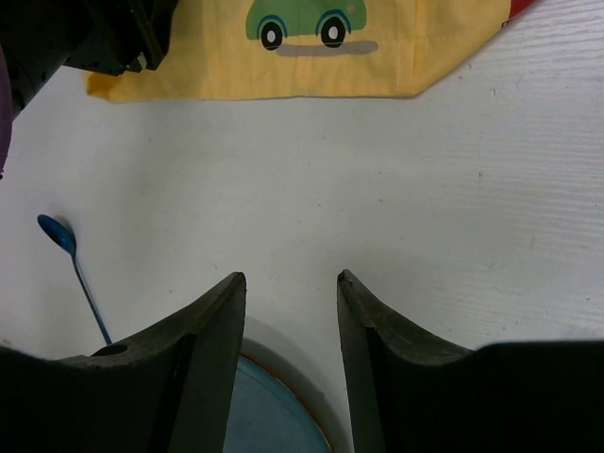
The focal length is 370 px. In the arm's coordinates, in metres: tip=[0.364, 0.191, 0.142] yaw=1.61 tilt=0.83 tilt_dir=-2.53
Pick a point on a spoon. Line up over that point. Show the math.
Spoon: at (76, 274)
Going straight down, the gripper lands at: (383, 227)
Offset right in the picture ≈ -0.377 m
Offset up in the picture ≈ -0.089 m
Picture right, in the arm's axes = (cos(yaw), sin(yaw)) = (cos(1.61), sin(1.61)) = (-0.039, 0.999)
Picture up, in the arm's axes = (-sin(yaw), cos(yaw)) = (-0.999, -0.039)
Move = offset right × picture right + offset up × picture up = -0.377 × (-0.039, 0.999) + (-0.089) × (-0.999, -0.039) = (0.104, -0.373) m
Target = tip + move = (0.364, 0.191) + (0.104, -0.373) = (0.468, -0.182) m
Length of the move = √(0.104² + (-0.373)²) = 0.387 m
Lined up before the move (within 0.02 m)? 0.387 ≥ 0.02, so no
